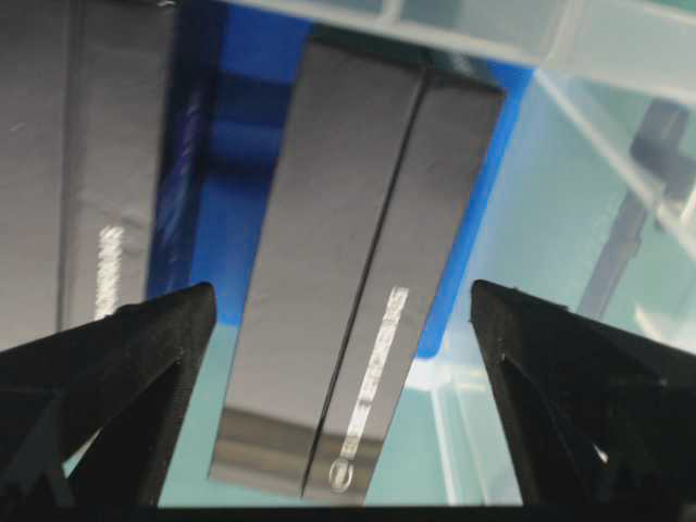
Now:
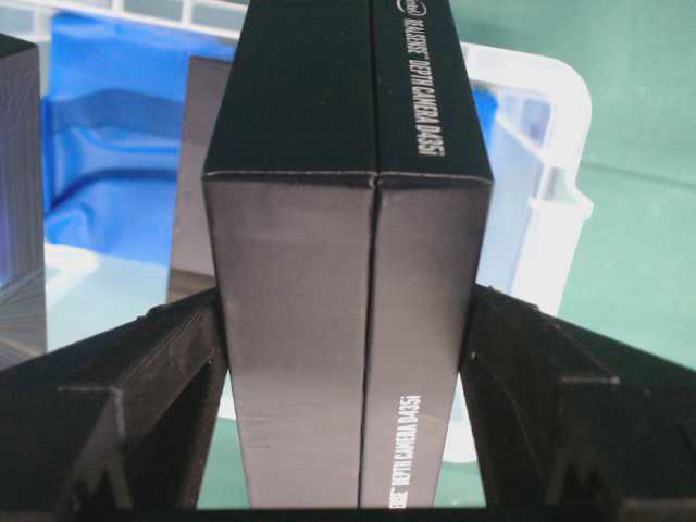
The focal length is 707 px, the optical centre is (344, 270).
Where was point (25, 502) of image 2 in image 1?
on the gripper
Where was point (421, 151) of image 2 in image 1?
moved
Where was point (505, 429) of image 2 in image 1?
on the gripper
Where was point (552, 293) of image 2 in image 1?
hidden
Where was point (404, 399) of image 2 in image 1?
moved
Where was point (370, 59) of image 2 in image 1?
out of view
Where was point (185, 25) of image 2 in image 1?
out of view
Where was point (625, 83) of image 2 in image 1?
out of view
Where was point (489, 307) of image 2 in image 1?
on the gripper
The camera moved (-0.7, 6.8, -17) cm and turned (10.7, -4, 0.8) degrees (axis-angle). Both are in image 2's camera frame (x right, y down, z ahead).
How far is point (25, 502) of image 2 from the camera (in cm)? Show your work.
In image 1: it moves with the camera, so can't triangulate
Depth by eye ≈ 7.8 cm
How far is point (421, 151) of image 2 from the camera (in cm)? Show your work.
In image 1: it moved, so can't triangulate
Depth by eye ≈ 11.0 cm
